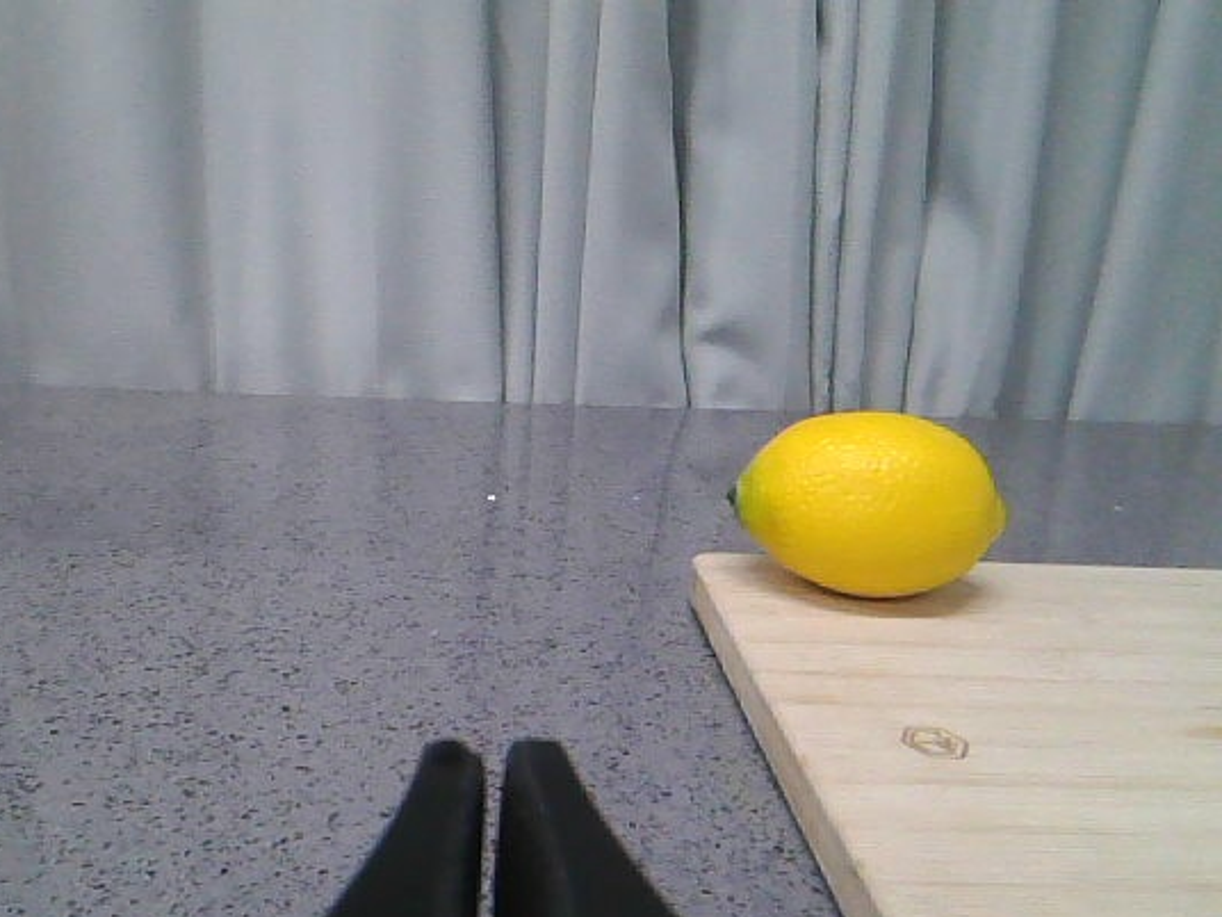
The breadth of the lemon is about 8.9 cm.
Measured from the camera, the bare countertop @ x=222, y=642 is 38.6 cm away.
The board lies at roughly 29.3 cm from the camera.
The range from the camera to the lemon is 36.7 cm.
